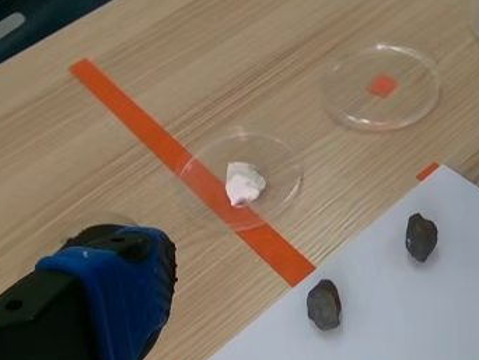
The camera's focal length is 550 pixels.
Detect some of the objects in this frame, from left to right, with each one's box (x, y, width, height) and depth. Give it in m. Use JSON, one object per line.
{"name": "clear petri dish", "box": [178, 127, 125, 104], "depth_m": 0.388}
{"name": "white chunk", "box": [225, 162, 41, 44], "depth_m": 0.373}
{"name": "dark gray stone", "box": [307, 279, 35, 52], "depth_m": 0.309}
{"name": "clear petri dish", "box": [321, 43, 119, 89], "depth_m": 0.429}
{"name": "dark gray stone", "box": [406, 213, 32, 49], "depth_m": 0.325}

